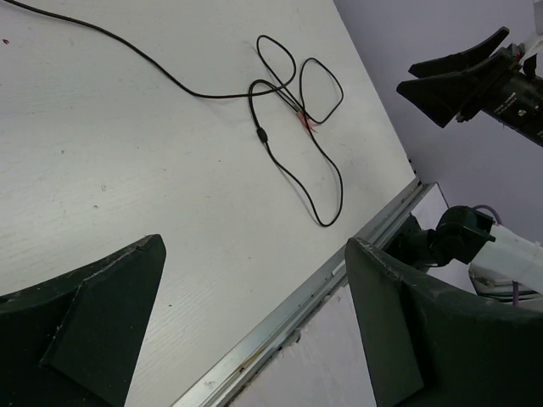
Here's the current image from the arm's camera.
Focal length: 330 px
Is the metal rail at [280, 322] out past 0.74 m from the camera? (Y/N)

N

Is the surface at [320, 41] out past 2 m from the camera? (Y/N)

N

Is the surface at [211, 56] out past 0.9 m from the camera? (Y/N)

N

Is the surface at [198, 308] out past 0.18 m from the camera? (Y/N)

Y

